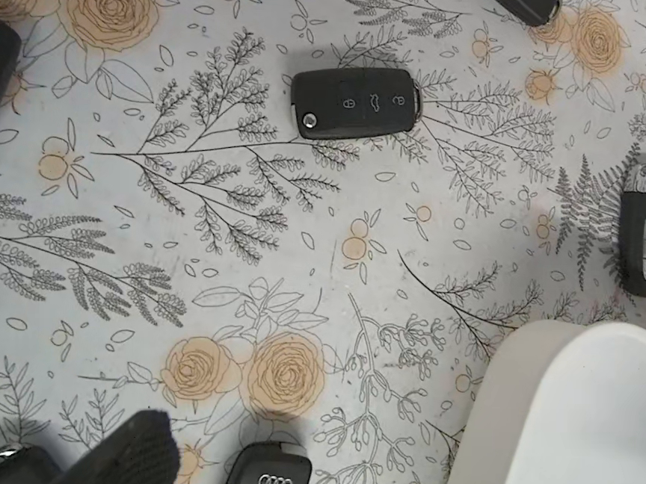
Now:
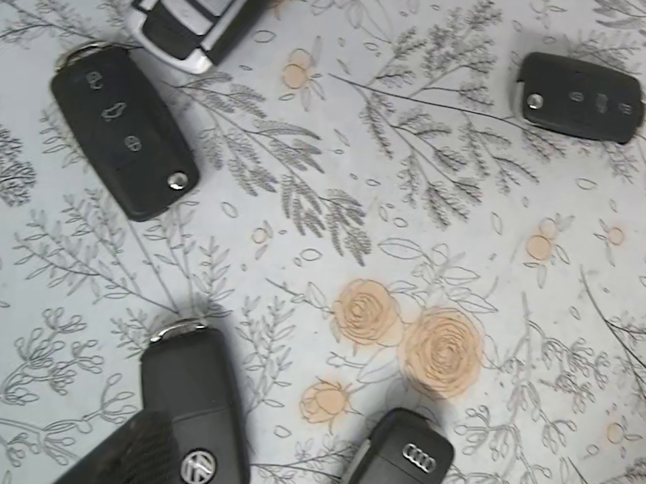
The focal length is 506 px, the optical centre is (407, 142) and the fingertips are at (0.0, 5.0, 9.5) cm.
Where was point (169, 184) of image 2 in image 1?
out of view
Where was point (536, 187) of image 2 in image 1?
[338, 195]
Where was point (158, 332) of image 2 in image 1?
out of view
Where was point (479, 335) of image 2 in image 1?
[317, 347]
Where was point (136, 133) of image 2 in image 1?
out of view
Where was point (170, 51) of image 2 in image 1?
out of view
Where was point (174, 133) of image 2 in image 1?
out of view
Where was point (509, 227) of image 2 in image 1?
[321, 239]
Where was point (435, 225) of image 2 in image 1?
[247, 263]
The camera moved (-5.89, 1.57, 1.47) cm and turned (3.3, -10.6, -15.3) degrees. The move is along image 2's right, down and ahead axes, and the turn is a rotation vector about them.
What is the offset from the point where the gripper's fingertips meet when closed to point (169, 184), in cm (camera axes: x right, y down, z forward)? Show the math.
Same point in image 1: out of view, so can't triangulate
Estimated depth ≈ 19.9 cm
Right of the camera ≈ -9.4 cm
Down from the camera ≈ 1.5 cm
Offset = (right, down, depth) − fingertips = (-9.4, 1.5, 19.9) − (0.0, 5.0, 9.5) = (-9.4, -3.5, 10.4) cm
Between the fingers? no
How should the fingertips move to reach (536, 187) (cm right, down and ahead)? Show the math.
Same point in image 1: (338, 195)
Lens distortion: small
With the camera's turn undone = (338, 195) rotated by (-3.3, 10.6, 15.3) degrees = (415, 216)
Parallax in x = 415 − 536 = -121 px
Pixels from centre = 415 − 407 = 8 px
Depth = (focal length × move right − pixels from centre × move ahead) / parallax = (506 × (-5.89) − 8 × 1.47) / (-121) = (-2980.34 − 11.76) / (-121) = -2992.1 / (-121) = 24.7 cm
Right of the camera = (x − centre x) × depth / focal length = (536 − 407) × 24.7 / 506 = 6.3 cm
Down from the camera = (y − centre y) × depth / focal length = (187 − 142) × 24.7 / 506 = 2.2 cm
Offset = (right, down, depth) − fingertips = (6.3, 2.2, 24.7) − (0.0, 5.0, 9.5) = (6.3, -2.8, 15.2) cm
Between the fingers? no
